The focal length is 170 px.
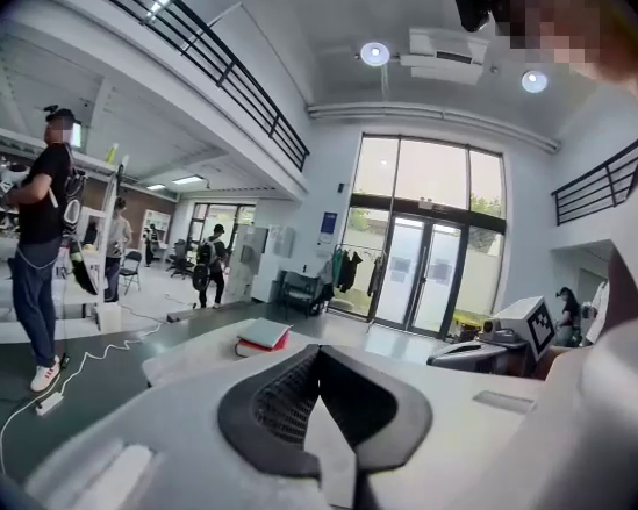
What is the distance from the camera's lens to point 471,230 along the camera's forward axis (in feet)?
9.593

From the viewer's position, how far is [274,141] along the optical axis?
2886mm

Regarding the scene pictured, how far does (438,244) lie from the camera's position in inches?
124.22

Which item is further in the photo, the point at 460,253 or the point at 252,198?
the point at 252,198

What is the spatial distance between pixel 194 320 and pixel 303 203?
3097 mm

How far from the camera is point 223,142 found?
5.961 feet

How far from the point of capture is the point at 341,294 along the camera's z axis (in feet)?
12.374

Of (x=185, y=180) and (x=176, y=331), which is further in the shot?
(x=185, y=180)

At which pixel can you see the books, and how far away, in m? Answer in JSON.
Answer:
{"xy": [262, 337], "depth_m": 0.624}

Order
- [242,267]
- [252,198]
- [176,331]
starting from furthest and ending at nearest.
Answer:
[252,198] → [242,267] → [176,331]

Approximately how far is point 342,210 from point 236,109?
258.0 cm

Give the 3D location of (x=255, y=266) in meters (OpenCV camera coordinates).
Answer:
(-1.370, 0.246, 3.618)

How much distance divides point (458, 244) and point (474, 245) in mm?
360

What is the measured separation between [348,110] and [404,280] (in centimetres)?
400.0

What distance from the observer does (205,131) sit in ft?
5.220

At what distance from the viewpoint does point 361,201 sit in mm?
3713

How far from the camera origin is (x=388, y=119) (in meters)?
3.404

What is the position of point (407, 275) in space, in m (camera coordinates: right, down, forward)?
(1.779, 0.415, 3.313)
